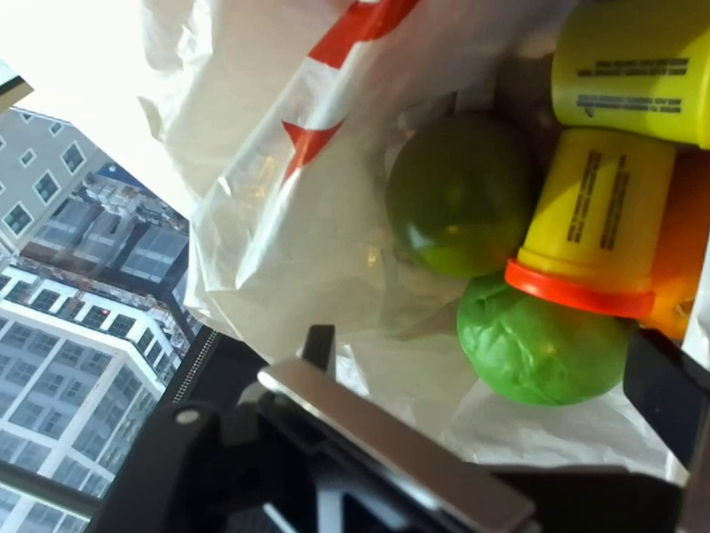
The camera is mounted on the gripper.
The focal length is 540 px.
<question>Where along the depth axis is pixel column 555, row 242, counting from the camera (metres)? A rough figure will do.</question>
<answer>0.18 metres</answer>
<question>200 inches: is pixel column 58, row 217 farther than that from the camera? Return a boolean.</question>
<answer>False</answer>
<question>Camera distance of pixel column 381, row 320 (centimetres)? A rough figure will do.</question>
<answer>26 centimetres</answer>
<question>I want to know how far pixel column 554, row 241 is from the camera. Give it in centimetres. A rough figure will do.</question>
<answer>18 centimetres</answer>
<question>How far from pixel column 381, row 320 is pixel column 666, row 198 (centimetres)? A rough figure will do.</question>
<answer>14 centimetres</answer>
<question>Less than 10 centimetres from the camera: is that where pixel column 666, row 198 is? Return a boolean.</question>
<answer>False</answer>
